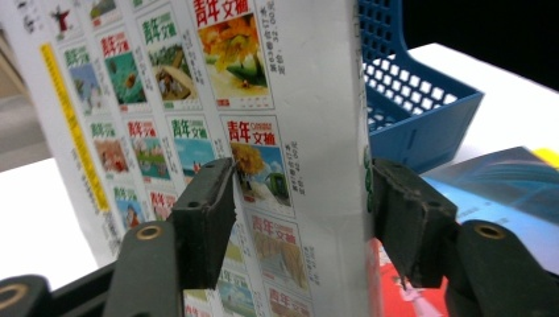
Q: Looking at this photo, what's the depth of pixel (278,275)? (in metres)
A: The camera is 0.112 metres from pixel (278,275).
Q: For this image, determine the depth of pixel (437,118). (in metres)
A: 0.268 metres.
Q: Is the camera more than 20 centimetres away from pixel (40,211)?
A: Yes.
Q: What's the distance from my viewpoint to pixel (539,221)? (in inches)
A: It's roughly 9.1 inches from the lens.
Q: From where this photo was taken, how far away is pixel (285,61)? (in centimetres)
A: About 8.0 centimetres.
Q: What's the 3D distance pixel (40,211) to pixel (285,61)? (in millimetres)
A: I'd say 375 millimetres.
